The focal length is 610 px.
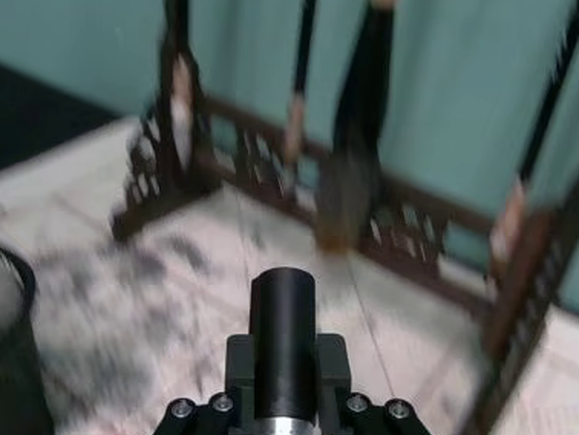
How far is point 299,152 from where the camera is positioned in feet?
1.090

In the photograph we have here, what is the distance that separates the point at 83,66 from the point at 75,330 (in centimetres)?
32.3

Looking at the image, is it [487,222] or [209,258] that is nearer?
[487,222]

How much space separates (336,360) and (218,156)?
248 millimetres

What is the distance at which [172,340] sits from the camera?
0.341m

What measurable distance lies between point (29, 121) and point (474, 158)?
372 mm

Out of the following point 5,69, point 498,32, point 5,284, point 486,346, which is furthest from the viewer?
point 5,69

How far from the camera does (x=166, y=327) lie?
349 mm

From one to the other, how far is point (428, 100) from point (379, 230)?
121mm

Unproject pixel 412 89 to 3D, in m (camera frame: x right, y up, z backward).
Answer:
(0.083, 0.087, -0.407)

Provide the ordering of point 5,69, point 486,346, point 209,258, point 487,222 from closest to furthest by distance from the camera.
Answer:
point 487,222
point 486,346
point 209,258
point 5,69

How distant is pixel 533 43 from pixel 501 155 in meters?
0.075

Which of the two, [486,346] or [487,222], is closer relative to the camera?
[487,222]

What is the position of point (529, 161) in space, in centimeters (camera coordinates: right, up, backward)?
(9.9, 2.3, -25.2)

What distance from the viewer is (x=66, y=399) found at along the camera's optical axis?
0.306 m

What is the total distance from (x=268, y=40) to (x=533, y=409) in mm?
298

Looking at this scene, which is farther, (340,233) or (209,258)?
(209,258)

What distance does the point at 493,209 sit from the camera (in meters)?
0.414

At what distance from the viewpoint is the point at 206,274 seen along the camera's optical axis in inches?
15.15

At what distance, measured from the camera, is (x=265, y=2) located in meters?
0.432

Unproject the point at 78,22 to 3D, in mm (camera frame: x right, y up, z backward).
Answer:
(-199, 185, -546)

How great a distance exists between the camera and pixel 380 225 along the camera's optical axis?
1.081 feet

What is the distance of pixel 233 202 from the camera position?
44.8cm
